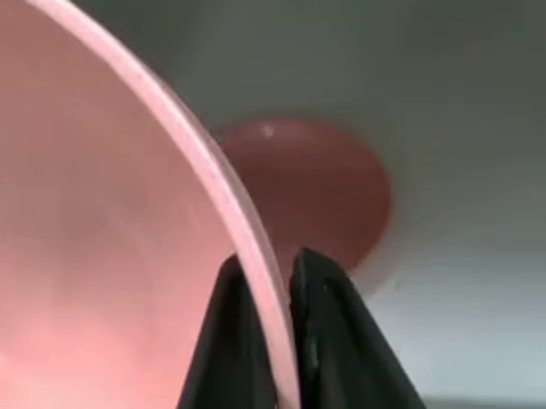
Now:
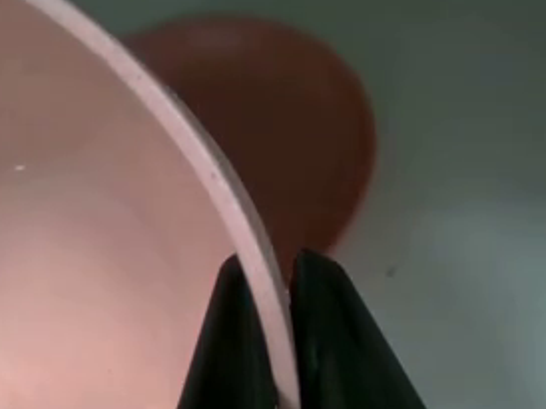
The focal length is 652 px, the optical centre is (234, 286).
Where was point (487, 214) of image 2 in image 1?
[459, 253]
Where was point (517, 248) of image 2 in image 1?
[477, 275]
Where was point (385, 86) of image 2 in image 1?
[399, 167]
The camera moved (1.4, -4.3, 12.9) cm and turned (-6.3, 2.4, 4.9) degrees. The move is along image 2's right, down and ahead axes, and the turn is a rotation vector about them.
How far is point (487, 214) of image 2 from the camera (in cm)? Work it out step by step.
Same point in image 1: (459, 253)
Lens distortion: small
With the camera's turn undone = (459, 253) rotated by (6.3, -2.4, -4.9) degrees = (425, 163)
Disparity in x = 425 - 487 = -62 px
Pixels from centre = 425 - 234 = 191 px
Depth = (focal length · move right - pixels from centre · move ahead) / disparity = (652 · 1.4 - 191 · 12.9) / (-62) = (912.8 - 2463.9) / (-62) = -1551.1 / (-62) = 25.0 cm
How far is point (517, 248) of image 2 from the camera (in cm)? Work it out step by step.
Same point in image 1: (477, 275)
Lens distortion: small
With the camera's turn undone = (477, 275) rotated by (6.3, -2.4, -4.9) degrees = (444, 184)
Disparity in x = 444 - 517 = -73 px
Pixels from centre = 444 - 234 = 210 px
Depth = (focal length · move right - pixels from centre · move ahead) / disparity = (652 · 1.4 - 210 · 12.9) / (-73) = (912.8 - 2709) / (-73) = -1796.2 / (-73) = 24.6 cm
